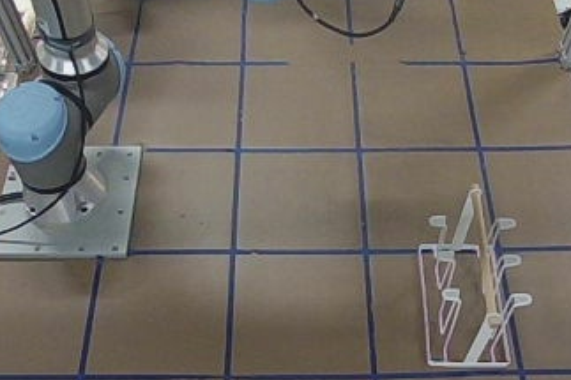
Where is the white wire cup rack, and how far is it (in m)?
(467, 310), 1.117 m
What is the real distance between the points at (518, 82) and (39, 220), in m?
1.013
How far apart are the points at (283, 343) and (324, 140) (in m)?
0.454
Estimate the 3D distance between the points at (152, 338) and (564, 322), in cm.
69.9
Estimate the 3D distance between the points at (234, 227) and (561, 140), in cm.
67.7
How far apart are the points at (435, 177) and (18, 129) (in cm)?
74.7
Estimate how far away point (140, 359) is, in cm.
108.4
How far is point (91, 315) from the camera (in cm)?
112.3
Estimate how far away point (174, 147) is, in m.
1.306
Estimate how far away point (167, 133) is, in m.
1.322
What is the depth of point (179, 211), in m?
1.229
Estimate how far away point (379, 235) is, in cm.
119.6
